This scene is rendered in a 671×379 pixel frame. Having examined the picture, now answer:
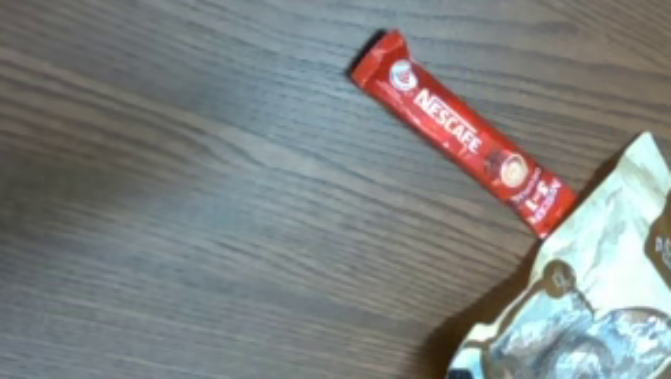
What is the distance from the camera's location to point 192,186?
1.173 ft

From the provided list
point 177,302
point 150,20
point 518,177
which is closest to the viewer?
point 150,20

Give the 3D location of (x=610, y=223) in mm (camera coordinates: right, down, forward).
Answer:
(163, 21, 404)

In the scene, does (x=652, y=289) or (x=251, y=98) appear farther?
(x=652, y=289)

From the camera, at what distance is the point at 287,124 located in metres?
0.364

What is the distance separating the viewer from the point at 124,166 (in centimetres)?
34.8

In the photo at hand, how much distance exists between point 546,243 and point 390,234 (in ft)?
0.315

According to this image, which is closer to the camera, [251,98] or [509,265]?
[251,98]

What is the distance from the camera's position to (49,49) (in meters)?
0.333

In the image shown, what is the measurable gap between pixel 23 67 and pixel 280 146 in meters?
0.114

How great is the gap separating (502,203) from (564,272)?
56 mm

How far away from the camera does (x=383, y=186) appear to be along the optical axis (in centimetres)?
38.3

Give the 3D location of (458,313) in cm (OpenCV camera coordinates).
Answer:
(7.1, 7.1, 40.7)

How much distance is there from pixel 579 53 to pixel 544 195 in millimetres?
87

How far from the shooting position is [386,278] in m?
0.392

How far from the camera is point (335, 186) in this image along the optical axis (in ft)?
1.233

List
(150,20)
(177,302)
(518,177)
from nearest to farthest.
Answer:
(150,20)
(177,302)
(518,177)

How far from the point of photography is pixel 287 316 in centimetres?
38.0

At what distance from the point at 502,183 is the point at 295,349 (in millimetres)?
141

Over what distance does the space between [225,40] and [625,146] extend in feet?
0.803

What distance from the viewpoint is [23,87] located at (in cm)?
33.3

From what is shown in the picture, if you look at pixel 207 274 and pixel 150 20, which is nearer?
pixel 150 20

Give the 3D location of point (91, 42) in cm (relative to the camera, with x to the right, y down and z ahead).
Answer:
(-10.5, -6.5, 33.7)
